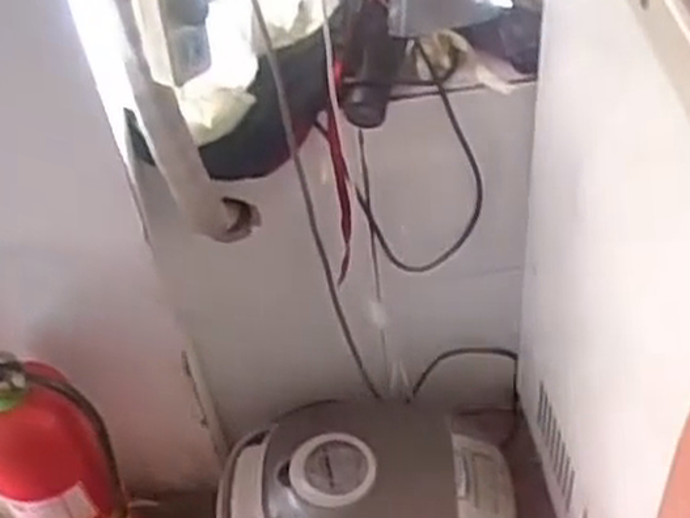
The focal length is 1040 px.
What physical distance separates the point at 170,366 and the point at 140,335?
0.071 meters

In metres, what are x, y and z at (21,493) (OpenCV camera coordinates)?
(-0.382, 0.280, 1.248)

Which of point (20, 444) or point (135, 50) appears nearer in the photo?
point (135, 50)

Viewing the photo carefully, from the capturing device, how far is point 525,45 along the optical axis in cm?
119.5

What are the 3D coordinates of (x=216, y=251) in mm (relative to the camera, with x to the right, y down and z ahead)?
(-155, -8, 1286)

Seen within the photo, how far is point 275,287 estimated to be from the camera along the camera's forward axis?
133.5 cm

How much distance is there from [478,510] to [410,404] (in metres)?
0.241

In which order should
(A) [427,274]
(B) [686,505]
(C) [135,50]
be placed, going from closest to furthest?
(B) [686,505] → (C) [135,50] → (A) [427,274]

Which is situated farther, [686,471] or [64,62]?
[64,62]

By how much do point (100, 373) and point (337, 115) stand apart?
0.472 m

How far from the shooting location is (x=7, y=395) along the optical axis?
1183 millimetres

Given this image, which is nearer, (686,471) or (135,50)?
(686,471)

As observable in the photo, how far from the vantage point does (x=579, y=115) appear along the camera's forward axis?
122.4 centimetres

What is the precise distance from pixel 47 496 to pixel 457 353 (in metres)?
0.573

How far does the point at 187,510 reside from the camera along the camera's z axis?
148.6cm

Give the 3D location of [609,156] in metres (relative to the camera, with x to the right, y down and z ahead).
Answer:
(0.245, -0.095, 0.951)

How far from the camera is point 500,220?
4.326 ft

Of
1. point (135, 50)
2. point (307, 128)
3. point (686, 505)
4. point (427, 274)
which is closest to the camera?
point (686, 505)

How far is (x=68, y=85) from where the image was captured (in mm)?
1058

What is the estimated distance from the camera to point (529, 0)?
119.1 cm

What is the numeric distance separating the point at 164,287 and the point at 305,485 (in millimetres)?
302

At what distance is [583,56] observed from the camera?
1.170 metres

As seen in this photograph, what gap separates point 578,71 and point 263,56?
36.3 cm
